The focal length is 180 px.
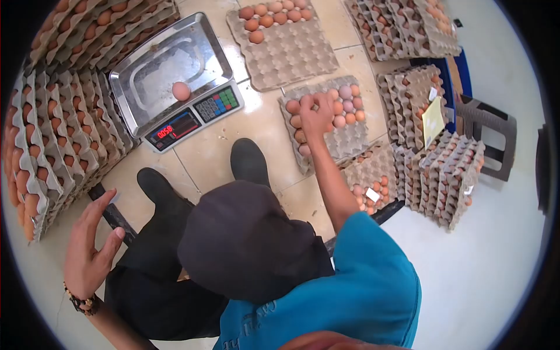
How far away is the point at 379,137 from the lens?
2.230 feet

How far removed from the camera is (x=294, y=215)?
70.2 cm

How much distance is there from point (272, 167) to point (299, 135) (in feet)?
0.475

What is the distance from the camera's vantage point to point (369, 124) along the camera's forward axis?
66.1 centimetres

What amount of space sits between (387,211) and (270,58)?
86.7cm

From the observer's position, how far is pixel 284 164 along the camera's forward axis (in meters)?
0.625

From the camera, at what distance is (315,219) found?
74.9 centimetres

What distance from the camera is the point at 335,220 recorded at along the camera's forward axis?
41.0 centimetres

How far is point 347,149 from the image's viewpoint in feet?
2.093

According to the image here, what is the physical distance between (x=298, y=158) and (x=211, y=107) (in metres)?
0.324

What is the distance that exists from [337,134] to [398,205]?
52.9 cm

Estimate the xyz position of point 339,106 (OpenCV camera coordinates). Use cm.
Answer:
(20.4, -20.4, 52.9)

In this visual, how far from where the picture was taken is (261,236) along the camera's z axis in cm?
17.2

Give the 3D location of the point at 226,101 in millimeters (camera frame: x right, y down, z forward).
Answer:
(-140, -189, 464)

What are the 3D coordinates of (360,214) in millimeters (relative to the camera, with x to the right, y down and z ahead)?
(177, 95, 339)

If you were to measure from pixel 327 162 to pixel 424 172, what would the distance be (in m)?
0.462

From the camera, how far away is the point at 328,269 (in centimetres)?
29.9
